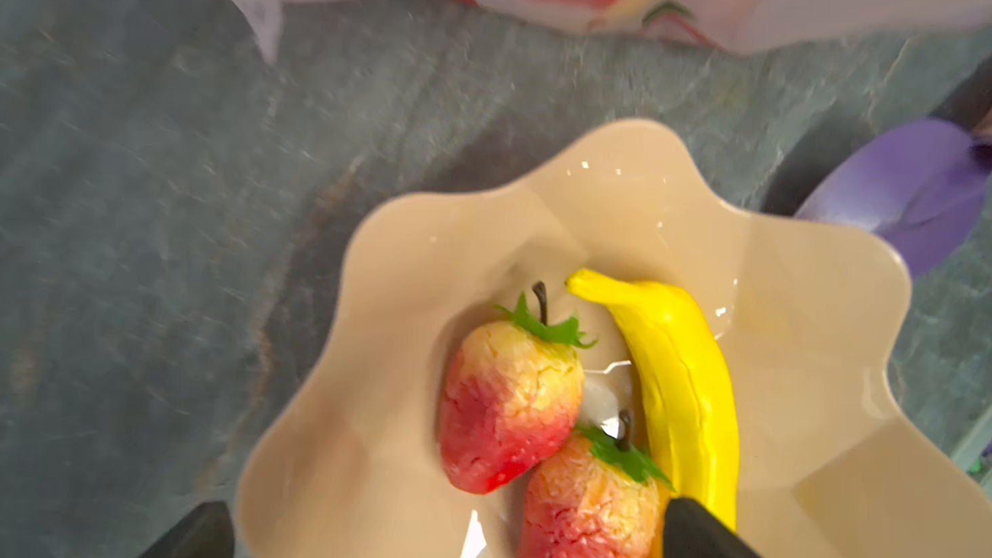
[request] Is the red strawberry located at (515,376) more than 0.039 metres wide, edge to edge?
A: No
B: Yes
[reply] B
[request] In this picture, how far from the camera is the yellow banana located at (691,424)?
A: 0.159 metres
B: 0.100 metres
[reply] A
[request] What's the length of the vector from the red strawberry located at (515,376) to the bowl located at (389,551)?
A: 0.021 metres
B: 0.088 metres
C: 0.182 metres
D: 0.043 metres
[reply] B
[request] What distance is the red strawberry located at (515,376) from the camera at?
A: 0.163 metres
B: 0.079 metres
C: 0.019 metres
D: 0.038 metres
[reply] A
